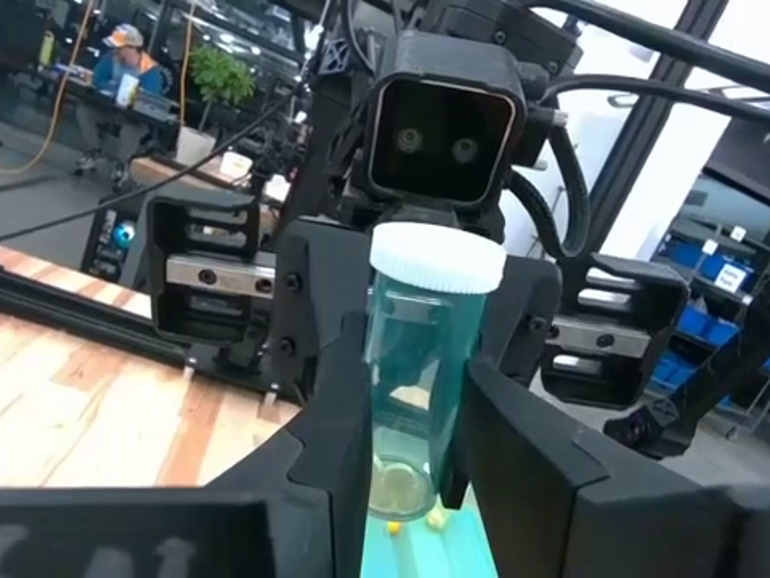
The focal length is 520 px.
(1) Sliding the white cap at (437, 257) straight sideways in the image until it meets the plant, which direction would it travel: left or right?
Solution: Left.
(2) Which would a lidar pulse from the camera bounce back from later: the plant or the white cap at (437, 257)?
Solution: The plant.
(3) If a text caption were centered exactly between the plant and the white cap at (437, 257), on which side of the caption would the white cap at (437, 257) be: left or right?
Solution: Right.
